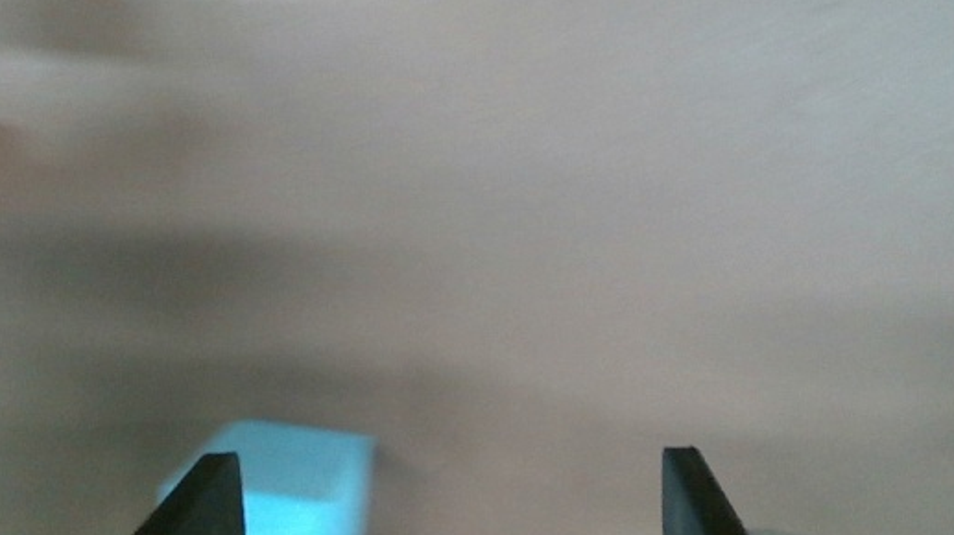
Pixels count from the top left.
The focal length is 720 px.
<question>the move, not forward, that aims the claw at the light blue block at column 307, row 476?</question>
<answer>Left 6.3 cm, down 6.0 cm.</answer>
<question>How far forward, along the gripper's axis, is the light blue block at column 307, row 476 from the tips of the jaws?</question>
<answer>Approximately 10.4 cm.</answer>
